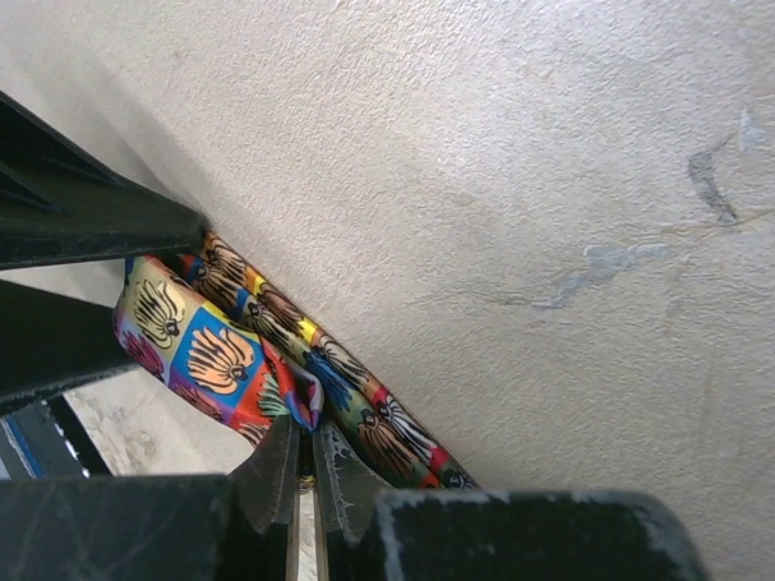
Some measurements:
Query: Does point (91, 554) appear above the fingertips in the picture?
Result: No.
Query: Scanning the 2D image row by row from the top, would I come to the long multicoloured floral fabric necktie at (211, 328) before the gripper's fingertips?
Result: Yes.
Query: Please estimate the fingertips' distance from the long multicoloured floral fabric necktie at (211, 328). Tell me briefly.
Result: About 3.5 centimeters.
